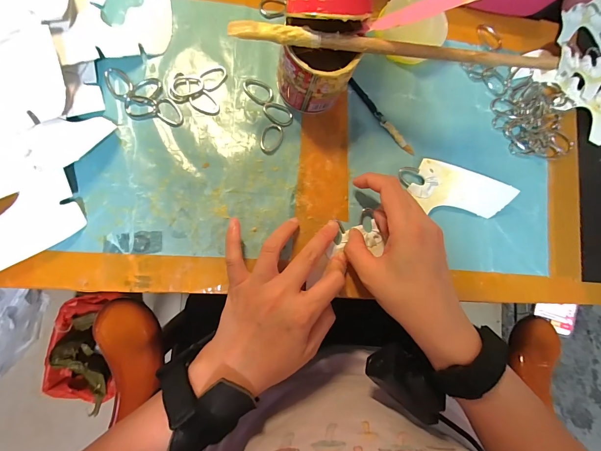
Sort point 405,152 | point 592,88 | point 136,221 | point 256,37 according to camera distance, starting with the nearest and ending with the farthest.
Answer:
1. point 256,37
2. point 136,221
3. point 405,152
4. point 592,88

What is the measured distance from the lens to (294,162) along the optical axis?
302 millimetres

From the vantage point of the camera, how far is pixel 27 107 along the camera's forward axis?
0.235m

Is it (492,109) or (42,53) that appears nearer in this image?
(42,53)

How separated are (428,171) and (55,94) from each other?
328mm

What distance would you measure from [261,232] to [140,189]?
0.113 m

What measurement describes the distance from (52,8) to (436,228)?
337 mm

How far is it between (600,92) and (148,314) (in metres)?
0.586

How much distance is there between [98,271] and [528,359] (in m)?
0.526

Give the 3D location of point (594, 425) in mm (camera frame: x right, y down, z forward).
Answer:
(821, 558, 877)

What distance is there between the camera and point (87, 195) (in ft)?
0.902

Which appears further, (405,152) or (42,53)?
(405,152)

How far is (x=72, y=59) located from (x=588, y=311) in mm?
1347

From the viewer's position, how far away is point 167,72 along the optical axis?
0.287 meters

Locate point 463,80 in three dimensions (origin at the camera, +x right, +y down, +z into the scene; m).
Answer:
(0.177, -0.157, 0.340)

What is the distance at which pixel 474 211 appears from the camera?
32.7 cm

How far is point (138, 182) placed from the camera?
281 mm

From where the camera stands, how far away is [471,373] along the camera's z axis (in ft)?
0.756

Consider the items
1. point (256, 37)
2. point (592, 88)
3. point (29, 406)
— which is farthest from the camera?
point (29, 406)

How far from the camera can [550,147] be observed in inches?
13.67

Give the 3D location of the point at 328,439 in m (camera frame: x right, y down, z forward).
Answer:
(0.020, 0.158, 0.232)

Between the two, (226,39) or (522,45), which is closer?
(226,39)

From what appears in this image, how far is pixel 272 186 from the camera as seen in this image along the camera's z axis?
296 millimetres
